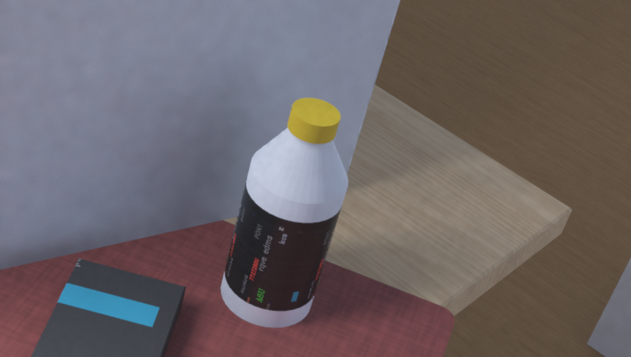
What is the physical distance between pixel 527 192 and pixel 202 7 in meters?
0.371

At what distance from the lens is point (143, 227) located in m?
0.788

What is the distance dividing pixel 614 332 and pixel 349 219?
45.43 inches

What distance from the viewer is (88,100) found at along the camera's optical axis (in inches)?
27.20

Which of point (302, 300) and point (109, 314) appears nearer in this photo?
point (109, 314)

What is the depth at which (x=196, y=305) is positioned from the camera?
2.467ft

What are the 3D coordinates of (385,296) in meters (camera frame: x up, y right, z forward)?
(-0.082, 0.049, 0.802)

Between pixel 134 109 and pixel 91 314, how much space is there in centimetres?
12.9

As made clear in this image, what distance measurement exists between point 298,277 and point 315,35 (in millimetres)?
162

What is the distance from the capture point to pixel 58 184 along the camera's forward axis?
0.719 m

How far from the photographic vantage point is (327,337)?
0.756 metres

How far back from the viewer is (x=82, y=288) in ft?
2.330

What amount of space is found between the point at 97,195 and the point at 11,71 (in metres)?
0.124

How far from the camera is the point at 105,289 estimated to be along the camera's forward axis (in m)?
0.714

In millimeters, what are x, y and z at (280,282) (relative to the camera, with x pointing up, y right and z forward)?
(-66, -22, 728)

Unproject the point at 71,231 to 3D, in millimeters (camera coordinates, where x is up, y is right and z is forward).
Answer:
(-35, -160, 751)

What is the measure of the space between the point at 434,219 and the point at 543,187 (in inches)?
57.46

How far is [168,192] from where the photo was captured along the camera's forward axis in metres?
0.779

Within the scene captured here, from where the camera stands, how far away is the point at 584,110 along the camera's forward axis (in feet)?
8.520
